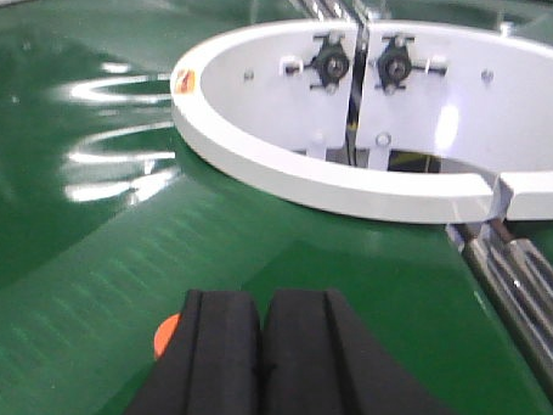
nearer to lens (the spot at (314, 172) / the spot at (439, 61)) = The spot at (314, 172)
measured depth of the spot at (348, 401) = 9.2 cm
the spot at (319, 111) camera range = 104.1 cm
